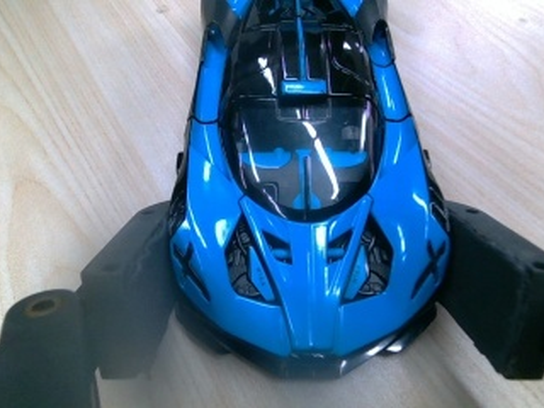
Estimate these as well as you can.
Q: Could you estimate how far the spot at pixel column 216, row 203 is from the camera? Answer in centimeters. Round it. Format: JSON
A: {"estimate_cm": 9}
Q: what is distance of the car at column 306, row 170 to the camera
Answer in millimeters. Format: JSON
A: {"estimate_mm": 89}
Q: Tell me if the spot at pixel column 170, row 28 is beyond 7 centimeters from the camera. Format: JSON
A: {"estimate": true}
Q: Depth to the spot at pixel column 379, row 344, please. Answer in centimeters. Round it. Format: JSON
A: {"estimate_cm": 8}
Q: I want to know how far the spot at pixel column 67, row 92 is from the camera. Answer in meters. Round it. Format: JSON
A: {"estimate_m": 0.14}
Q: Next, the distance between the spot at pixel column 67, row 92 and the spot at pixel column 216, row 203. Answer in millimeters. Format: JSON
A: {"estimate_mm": 99}
